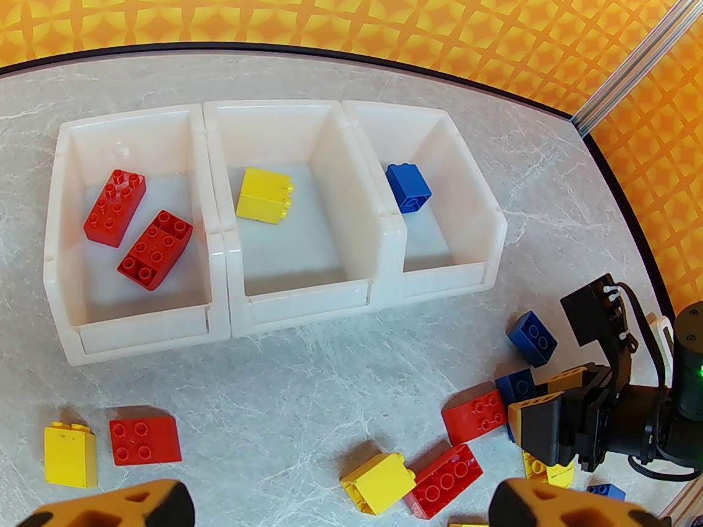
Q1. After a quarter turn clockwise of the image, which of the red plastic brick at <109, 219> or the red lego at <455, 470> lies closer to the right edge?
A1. The red plastic brick

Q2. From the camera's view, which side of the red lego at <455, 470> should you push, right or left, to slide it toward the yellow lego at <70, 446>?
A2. Right

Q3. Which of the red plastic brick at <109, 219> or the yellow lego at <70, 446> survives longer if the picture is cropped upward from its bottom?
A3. The red plastic brick

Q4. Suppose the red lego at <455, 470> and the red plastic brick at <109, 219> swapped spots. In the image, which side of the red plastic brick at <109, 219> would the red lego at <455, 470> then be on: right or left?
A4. Left

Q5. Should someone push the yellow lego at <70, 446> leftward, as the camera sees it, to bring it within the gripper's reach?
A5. No

